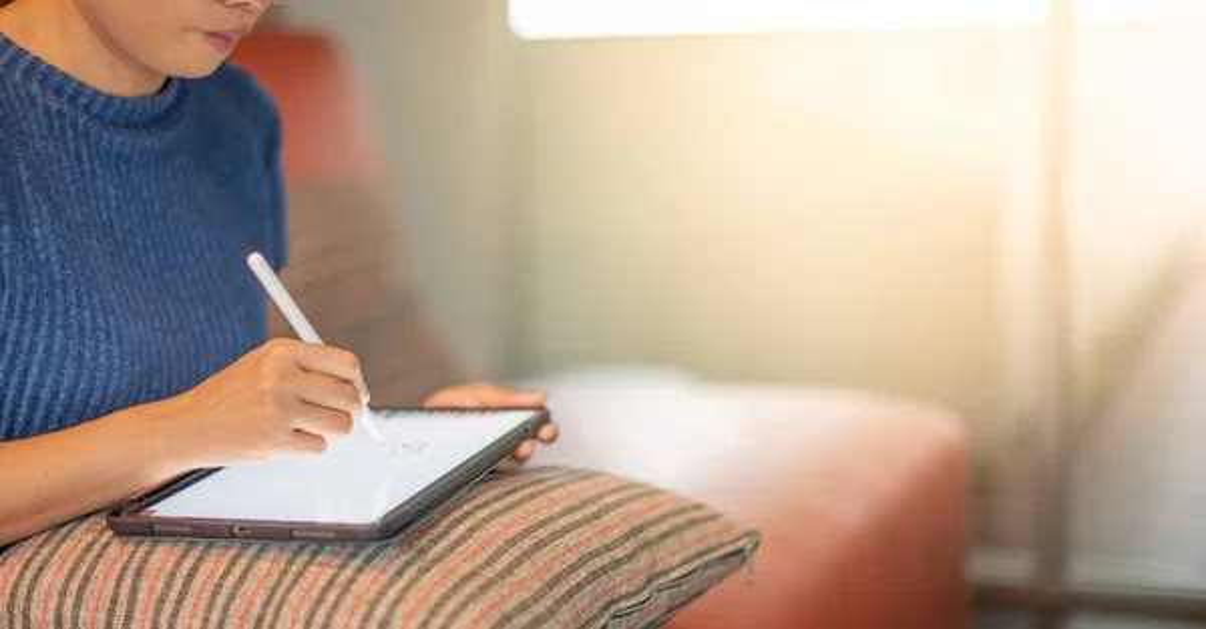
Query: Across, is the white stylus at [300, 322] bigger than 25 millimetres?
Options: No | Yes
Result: No
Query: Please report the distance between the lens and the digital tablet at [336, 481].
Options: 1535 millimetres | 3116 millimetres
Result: 1535 millimetres
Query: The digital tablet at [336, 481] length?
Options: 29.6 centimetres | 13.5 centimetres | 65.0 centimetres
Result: 29.6 centimetres
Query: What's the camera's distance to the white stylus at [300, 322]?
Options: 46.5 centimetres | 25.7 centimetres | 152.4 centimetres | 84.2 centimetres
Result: 152.4 centimetres
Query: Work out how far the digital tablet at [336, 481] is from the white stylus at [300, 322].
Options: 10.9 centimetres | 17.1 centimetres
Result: 10.9 centimetres
